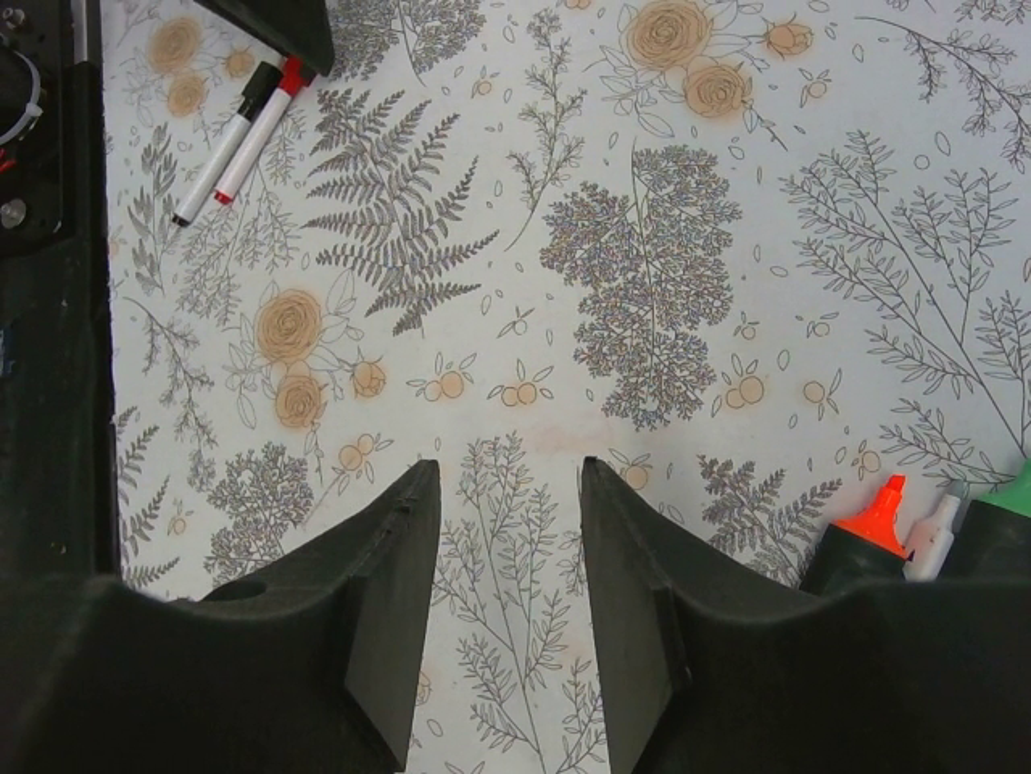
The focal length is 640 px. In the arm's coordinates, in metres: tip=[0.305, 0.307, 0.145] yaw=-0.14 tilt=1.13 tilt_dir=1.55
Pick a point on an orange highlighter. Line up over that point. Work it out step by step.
Orange highlighter: at (857, 549)
Spot straight below the gripper: (587, 508)
Offset right in the picture ~ 0.099 m
Offset up in the picture ~ -0.017 m
Picture right, in the arm's axes = (cos(yaw), sin(yaw)) = (cos(-0.14), sin(-0.14)) = (0.990, -0.140)
Picture up, in the arm's axes = (-sin(yaw), cos(yaw)) = (0.140, 0.990)
Move = offset right * picture right + offset up * picture up = 0.099 * (0.990, -0.140) + (-0.017) * (0.140, 0.990) = (0.096, -0.031) m
Goal = tip + move = (0.305, 0.307) + (0.096, -0.031) = (0.401, 0.276) m
Distance to move = sqrt(0.096**2 + (-0.031)**2) = 0.101 m
Lined up before the move (within 0.02 m)? 0.101 >= 0.02, so no
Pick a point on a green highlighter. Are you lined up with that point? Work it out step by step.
Green highlighter: at (993, 540)
Spot straight below the gripper: (587, 508)
Offset right in the picture ~ 0.143 m
Offset up in the picture ~ -0.015 m
Picture right, in the arm's axes = (cos(yaw), sin(yaw)) = (cos(-0.14), sin(-0.14)) = (0.990, -0.140)
Picture up, in the arm's axes = (-sin(yaw), cos(yaw)) = (0.140, 0.990)
Move = offset right * picture right + offset up * picture up = 0.143 * (0.990, -0.140) + (-0.015) * (0.140, 0.990) = (0.139, -0.035) m
Goal = tip + move = (0.305, 0.307) + (0.139, -0.035) = (0.444, 0.272) m
Distance to move = sqrt(0.139**2 + (-0.035)**2) = 0.143 m
Lined up (within 0.02 m)? 0.143 >= 0.02, so no
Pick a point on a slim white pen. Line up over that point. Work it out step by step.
Slim white pen: at (266, 76)
Spot straight below the gripper: (587, 508)
Offset right in the picture ~ -0.169 m
Offset up in the picture ~ 0.237 m
Picture right, in the arm's axes = (cos(yaw), sin(yaw)) = (cos(-0.14), sin(-0.14)) = (0.990, -0.140)
Picture up, in the arm's axes = (-sin(yaw), cos(yaw)) = (0.140, 0.990)
Move = offset right * picture right + offset up * picture up = -0.169 * (0.990, -0.140) + 0.237 * (0.140, 0.990) = (-0.134, 0.258) m
Goal = tip + move = (0.305, 0.307) + (-0.134, 0.258) = (0.171, 0.565) m
Distance to move = sqrt((-0.134)**2 + 0.258**2) = 0.291 m
Lined up before the move (within 0.02 m)? 0.291 >= 0.02, so no
